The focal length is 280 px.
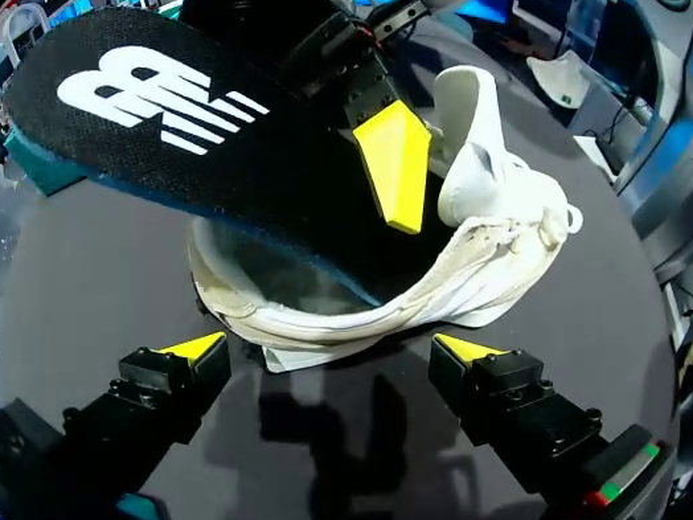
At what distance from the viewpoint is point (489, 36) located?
6.901ft

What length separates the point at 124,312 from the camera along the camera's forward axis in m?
0.193

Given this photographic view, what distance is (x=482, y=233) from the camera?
0.109m

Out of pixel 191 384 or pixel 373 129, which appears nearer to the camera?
pixel 191 384

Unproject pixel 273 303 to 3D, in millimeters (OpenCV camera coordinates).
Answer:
(-30, 18, 113)

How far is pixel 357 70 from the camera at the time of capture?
0.099 m

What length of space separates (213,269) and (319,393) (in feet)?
0.400

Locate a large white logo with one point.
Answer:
[147, 101]

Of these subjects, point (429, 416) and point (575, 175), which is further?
point (575, 175)

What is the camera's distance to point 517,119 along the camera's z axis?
0.322 m

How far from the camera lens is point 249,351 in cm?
18.8

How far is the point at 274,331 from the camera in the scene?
0.117 meters

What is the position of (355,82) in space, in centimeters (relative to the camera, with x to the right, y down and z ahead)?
(0.4, -7.2, 9.9)

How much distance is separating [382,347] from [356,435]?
0.067m

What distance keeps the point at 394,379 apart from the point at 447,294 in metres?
0.088

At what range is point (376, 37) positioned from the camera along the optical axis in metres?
0.100

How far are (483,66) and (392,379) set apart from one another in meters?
0.560

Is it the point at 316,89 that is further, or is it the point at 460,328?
the point at 460,328
